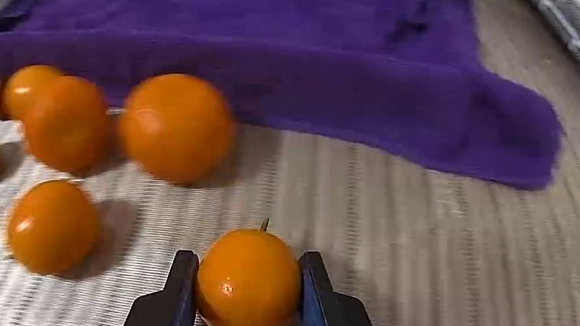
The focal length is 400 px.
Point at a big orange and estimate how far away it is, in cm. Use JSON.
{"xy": [176, 128], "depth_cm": 13.4}
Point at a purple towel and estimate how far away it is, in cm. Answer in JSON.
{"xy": [241, 20], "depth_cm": 22.6}
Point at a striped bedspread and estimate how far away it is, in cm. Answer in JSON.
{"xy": [499, 304], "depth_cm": 11.3}
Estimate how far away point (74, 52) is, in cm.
16.8
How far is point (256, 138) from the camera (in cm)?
17.0
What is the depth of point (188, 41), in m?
0.15
